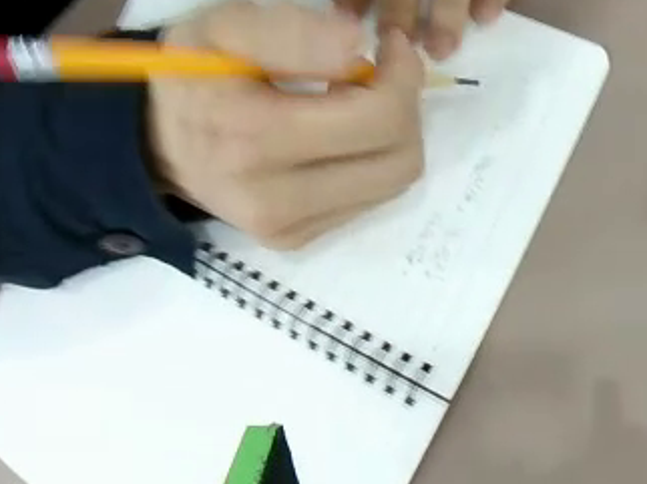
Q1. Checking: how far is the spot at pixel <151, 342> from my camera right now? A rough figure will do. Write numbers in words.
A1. thirty centimetres

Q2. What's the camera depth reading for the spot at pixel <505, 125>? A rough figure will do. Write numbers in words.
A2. twenty-six centimetres

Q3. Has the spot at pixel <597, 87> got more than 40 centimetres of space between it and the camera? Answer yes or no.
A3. no

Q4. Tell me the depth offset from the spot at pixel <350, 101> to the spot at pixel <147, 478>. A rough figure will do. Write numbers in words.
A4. eight centimetres

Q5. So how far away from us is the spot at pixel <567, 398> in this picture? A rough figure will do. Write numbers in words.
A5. twenty-four centimetres

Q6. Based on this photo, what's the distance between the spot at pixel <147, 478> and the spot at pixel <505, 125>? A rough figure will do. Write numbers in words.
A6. twenty centimetres

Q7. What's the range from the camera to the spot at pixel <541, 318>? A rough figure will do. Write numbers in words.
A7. twenty-five centimetres

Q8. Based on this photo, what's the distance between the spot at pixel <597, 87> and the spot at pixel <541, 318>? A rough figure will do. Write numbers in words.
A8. nine centimetres

